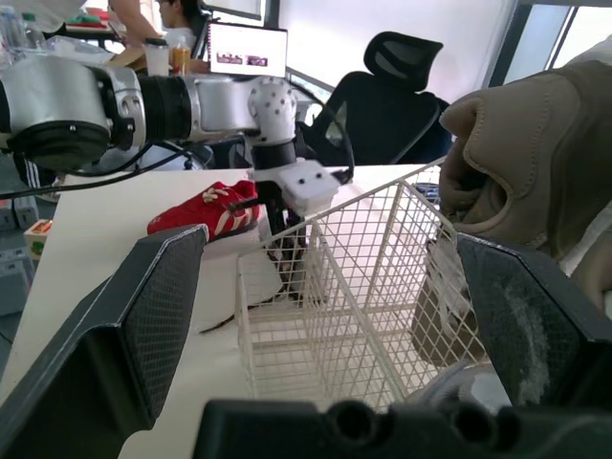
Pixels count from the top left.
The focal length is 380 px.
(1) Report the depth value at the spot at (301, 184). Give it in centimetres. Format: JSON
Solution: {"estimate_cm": 35.7}
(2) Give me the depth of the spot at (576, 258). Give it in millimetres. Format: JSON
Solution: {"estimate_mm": 201}
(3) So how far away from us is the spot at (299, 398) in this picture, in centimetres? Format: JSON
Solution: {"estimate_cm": 33.4}
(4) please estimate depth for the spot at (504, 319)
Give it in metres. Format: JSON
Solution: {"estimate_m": 0.078}
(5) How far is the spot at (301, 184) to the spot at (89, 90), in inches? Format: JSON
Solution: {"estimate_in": 7.4}
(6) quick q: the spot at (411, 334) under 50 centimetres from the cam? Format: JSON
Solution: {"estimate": true}
